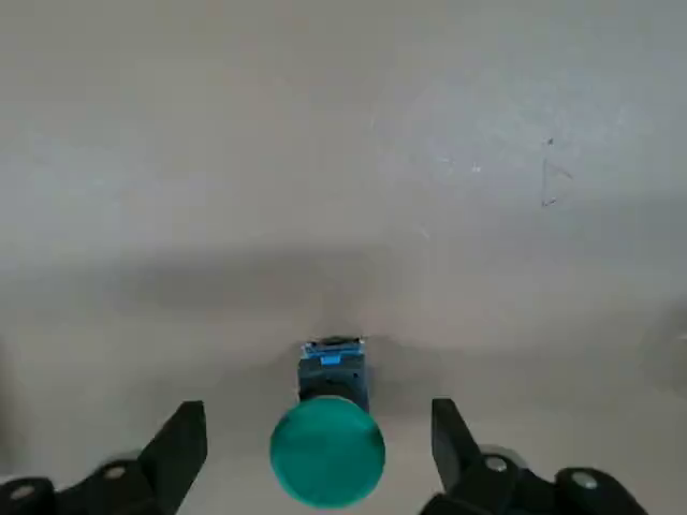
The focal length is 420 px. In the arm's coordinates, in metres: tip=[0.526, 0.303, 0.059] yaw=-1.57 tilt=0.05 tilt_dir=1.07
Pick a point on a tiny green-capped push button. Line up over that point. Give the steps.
Tiny green-capped push button: at (327, 447)
Where the gripper would land: (322, 404)
Error right in the picture ≈ 0.005 m
Error up in the picture ≈ -0.003 m
Picture right, in the arm's axes = (cos(yaw), sin(yaw)) = (cos(-1.57), sin(-1.57)) = (0.001, -1.000)
Picture up, in the arm's axes = (-sin(yaw), cos(yaw)) = (1.000, 0.001)
Move = error right × picture right + error up × picture up = 0.005 × (0.001, -1.000) + (-0.003) × (1.000, 0.001) = (-0.003, -0.005) m
New position = tip + move = (0.526, 0.303) + (-0.003, -0.005) = (0.523, 0.298) m
Length of the move = √((-0.003)² + (-0.005)²) = 0.006 m
Lined up before the move (within 0.02 m)? 0.006 < 0.02, so yes
